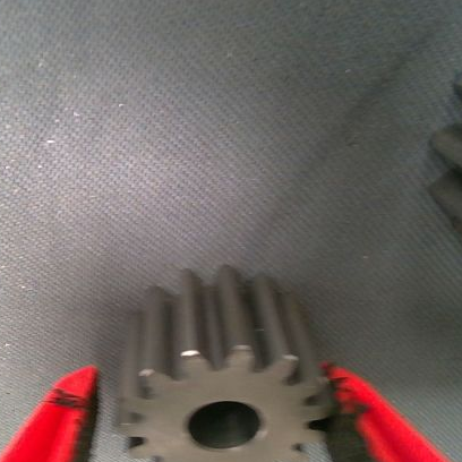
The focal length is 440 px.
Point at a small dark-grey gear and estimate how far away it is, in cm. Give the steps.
Position in the image: (223, 386)
Opposite edges: (123, 368), (325, 379)
Apparent size = √((325 - 123)² + (379 - 368)²) = 202 px
Actual size ≈ 3.6 cm
Distance from the camera = focal length × actual size / apparent size = 440 × 3.6 / 202 = 7.8 cm
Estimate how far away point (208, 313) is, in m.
0.083
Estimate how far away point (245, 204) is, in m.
0.082
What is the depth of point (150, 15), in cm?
6.5
